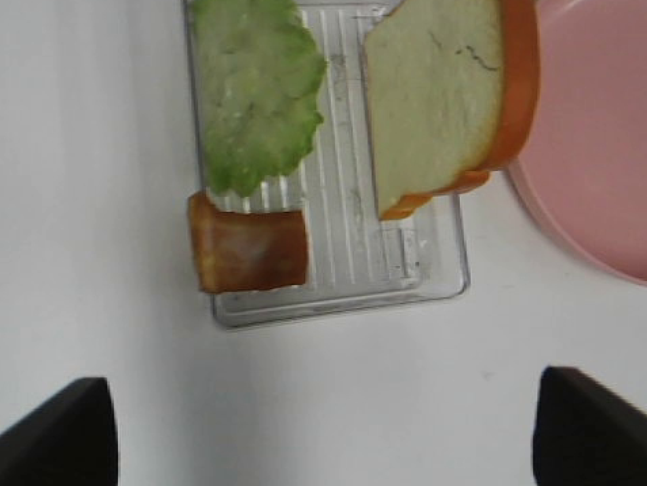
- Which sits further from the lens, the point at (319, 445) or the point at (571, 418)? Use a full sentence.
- Of the point at (571, 418) and the point at (319, 445), the one sitting further away is the point at (319, 445).
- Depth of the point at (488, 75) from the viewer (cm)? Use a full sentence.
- Relative to the camera, the point at (488, 75) sits at a depth of 27.4 cm.
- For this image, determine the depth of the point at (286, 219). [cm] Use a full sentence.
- Judging by eye, the point at (286, 219) is 37.1 cm from the camera.
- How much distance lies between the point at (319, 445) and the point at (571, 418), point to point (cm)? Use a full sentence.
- The estimated distance from the point at (571, 418) to the point at (319, 445) is 27.7 cm.
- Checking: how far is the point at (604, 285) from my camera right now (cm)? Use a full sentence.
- The distance between the lens and the point at (604, 285) is 41.8 cm.
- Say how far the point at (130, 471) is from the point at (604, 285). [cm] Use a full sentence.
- The Euclidean distance from the point at (130, 471) to the point at (604, 285) measures 29.6 cm.
